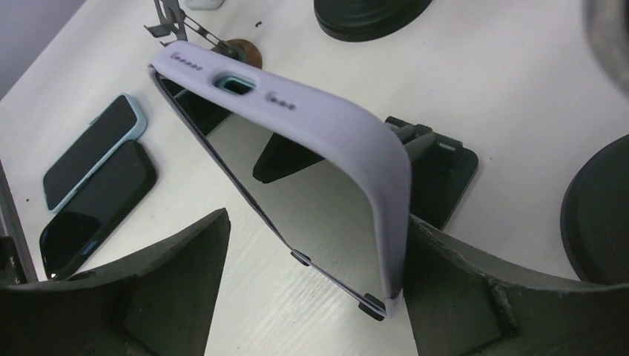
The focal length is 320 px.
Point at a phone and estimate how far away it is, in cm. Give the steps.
Position in the image: (119, 125)
Opposite edges: (46, 198), (138, 106)
Size in the image = √((138 − 46)² + (198 − 106)²) = 130 px
Real size ≈ 15.0 cm
Distance from the camera = focal length × real size ÷ size in the image = 320 × 15.0 ÷ 130 = 36.9 cm
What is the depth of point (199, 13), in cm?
39.7
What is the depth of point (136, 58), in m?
0.420
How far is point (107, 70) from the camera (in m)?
0.441
